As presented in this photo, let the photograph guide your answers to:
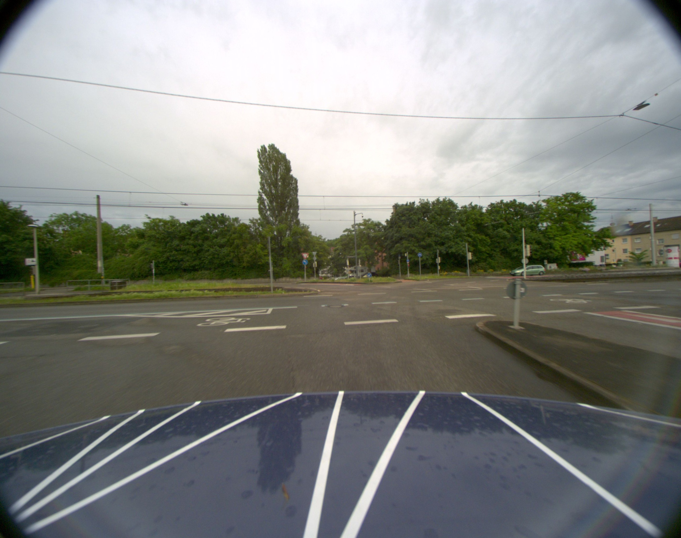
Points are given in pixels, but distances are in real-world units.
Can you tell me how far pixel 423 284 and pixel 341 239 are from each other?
1043 inches

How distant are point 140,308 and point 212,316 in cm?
463

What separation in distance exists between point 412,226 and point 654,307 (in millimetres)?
31995

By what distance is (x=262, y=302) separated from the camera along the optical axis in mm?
11391

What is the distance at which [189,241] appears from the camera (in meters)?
33.8

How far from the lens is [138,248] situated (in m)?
37.8

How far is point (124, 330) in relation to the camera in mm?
6666

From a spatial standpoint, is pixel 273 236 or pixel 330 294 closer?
pixel 330 294

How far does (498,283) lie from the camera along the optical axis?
20357mm

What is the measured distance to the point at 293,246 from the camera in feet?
129

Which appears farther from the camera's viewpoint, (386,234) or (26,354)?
(386,234)

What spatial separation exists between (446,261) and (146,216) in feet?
156

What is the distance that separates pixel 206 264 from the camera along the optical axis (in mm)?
34684

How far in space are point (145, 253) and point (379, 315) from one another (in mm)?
40937

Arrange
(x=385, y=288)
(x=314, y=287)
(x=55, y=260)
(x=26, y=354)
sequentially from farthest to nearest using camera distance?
(x=55, y=260) → (x=314, y=287) → (x=385, y=288) → (x=26, y=354)

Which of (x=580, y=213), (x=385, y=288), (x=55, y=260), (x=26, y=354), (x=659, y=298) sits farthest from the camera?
(x=580, y=213)

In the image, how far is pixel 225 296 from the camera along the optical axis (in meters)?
12.5

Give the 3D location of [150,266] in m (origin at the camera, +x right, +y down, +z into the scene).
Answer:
(-26.65, -0.74, 33.30)

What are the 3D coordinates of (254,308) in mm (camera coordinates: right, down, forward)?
(-3525, 1495, 9706)

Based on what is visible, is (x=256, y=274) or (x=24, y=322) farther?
(x=256, y=274)

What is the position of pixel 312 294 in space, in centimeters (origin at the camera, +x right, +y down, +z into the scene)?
(-166, 130, 1362)

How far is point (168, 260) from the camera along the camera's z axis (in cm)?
3367

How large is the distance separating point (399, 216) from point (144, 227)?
40.0 meters
